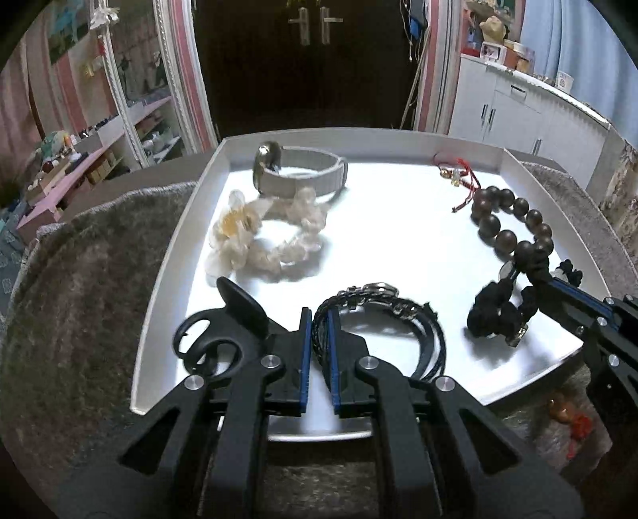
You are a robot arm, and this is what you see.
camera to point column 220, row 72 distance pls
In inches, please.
44.7in.

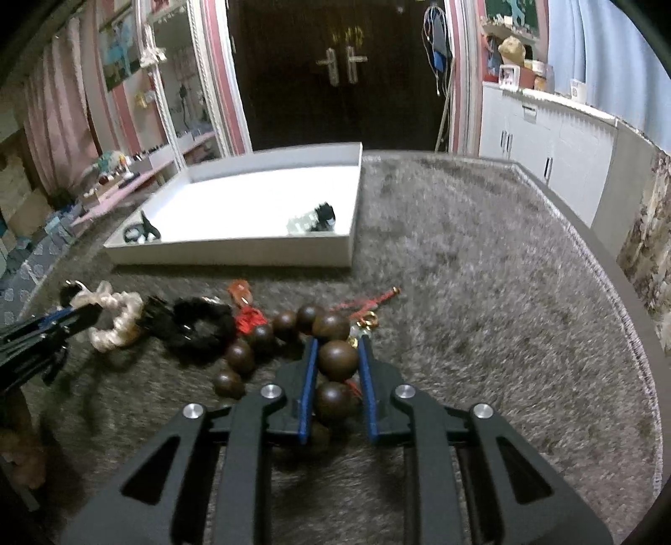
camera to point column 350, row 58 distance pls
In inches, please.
47.5in.

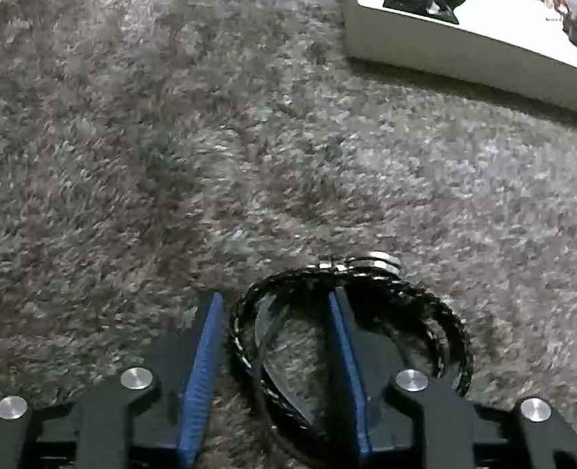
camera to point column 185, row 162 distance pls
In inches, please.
6.1in.

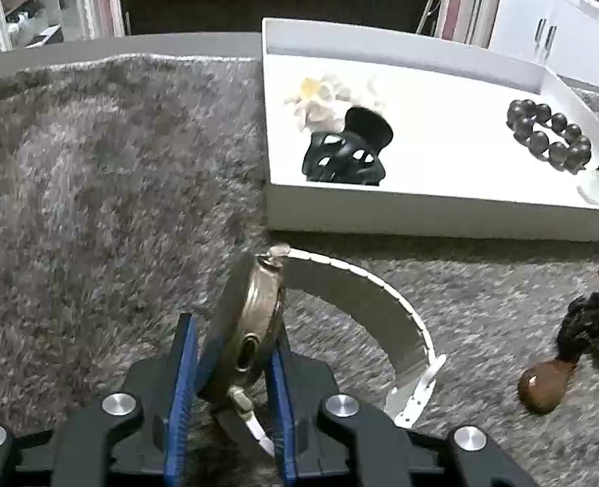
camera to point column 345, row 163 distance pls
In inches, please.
8.7in.

